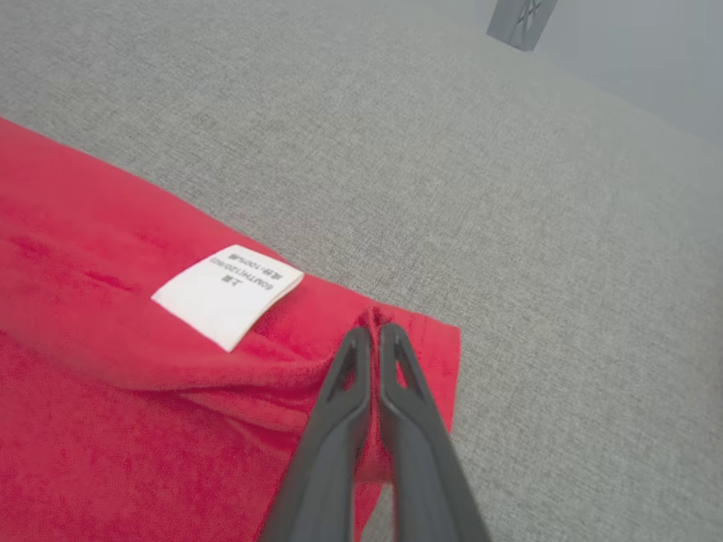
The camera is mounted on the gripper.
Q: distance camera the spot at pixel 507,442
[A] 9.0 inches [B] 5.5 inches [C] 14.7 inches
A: B
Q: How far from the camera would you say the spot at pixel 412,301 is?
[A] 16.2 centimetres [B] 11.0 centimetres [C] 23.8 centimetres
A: A
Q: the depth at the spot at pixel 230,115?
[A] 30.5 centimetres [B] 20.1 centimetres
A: B
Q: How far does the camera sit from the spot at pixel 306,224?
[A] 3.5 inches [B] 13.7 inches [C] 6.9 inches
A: C
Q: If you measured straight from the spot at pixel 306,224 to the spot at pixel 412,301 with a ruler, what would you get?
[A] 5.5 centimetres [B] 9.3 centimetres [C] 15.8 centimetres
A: A
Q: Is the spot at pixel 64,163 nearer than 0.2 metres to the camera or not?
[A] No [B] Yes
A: B
